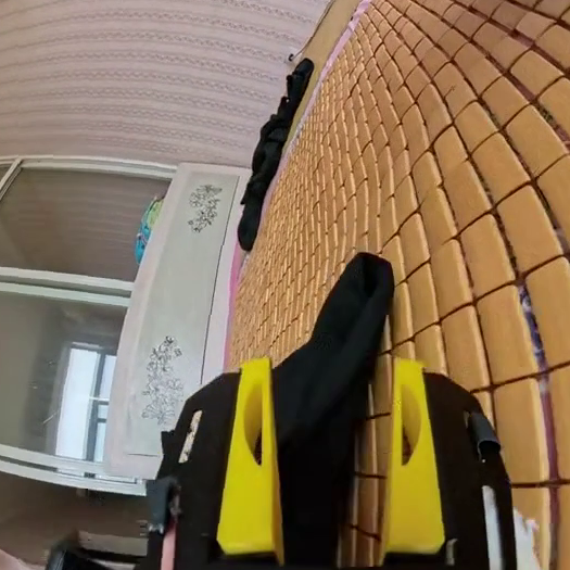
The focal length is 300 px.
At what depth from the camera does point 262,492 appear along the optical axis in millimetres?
60

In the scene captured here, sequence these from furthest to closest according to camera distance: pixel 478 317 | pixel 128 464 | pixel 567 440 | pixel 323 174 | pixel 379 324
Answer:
pixel 128 464, pixel 323 174, pixel 379 324, pixel 478 317, pixel 567 440

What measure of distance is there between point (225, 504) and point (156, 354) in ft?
4.21

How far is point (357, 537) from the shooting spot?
0.14 metres

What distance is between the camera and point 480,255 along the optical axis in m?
0.11

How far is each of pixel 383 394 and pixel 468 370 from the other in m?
0.07

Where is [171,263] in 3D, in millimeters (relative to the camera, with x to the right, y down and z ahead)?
(-543, -118, 1435)

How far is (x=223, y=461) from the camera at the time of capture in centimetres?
6.9

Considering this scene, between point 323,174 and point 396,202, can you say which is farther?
point 323,174

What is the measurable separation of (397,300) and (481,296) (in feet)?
0.21

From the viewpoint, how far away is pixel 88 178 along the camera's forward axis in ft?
5.71

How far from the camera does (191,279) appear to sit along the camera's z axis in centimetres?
141.0

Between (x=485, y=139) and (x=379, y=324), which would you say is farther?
(x=379, y=324)

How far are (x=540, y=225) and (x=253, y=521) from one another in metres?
0.13

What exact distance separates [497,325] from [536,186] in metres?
0.06

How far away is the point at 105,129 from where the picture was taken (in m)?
1.55

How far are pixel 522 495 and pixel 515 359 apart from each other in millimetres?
48

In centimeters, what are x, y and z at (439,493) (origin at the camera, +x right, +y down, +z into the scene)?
(3.5, 4.7, 5.3)

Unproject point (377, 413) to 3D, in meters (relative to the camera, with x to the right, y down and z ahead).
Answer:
(0.053, 0.074, 0.160)

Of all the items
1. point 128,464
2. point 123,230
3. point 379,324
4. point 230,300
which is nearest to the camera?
point 379,324

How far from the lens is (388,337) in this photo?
16.9 cm

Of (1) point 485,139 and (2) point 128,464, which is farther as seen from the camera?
(2) point 128,464

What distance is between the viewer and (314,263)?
357 millimetres
